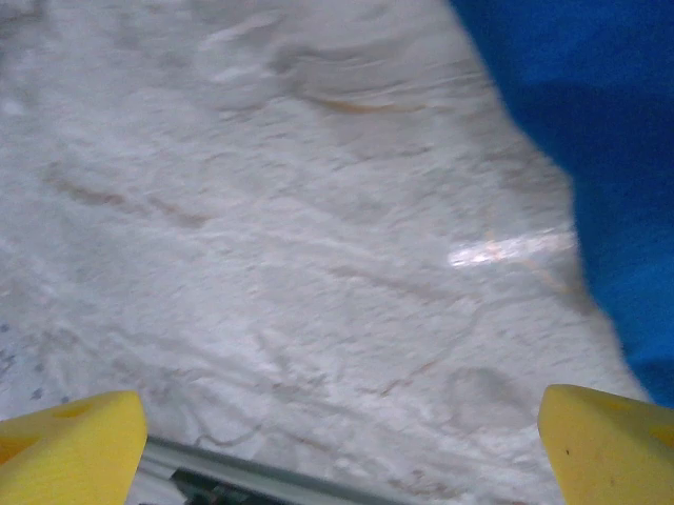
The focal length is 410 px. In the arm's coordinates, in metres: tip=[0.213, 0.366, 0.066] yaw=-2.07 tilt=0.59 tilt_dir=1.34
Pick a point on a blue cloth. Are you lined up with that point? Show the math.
Blue cloth: pixel (581, 68)
Spot straight below the gripper: (428, 288)
Offset right in the image ~ 0.025 m
Offset up in the image ~ 0.066 m
Image right, in the arm's axes = (cos(yaw), sin(yaw)) = (cos(-2.07), sin(-2.07)) = (-0.479, -0.878)
Image up, in the arm's axes = (-sin(yaw), cos(yaw)) = (0.878, -0.479)
Move = offset right * image right + offset up * image up = 0.025 * (-0.479, -0.878) + 0.066 * (0.878, -0.479) = (0.046, -0.054) m
New position = tip + move = (0.213, 0.366) + (0.046, -0.054) = (0.259, 0.312) m
Distance to move = sqrt(0.046**2 + (-0.054)**2) = 0.071 m
Lined up (within 0.02 m)? 0.071 >= 0.02, so no
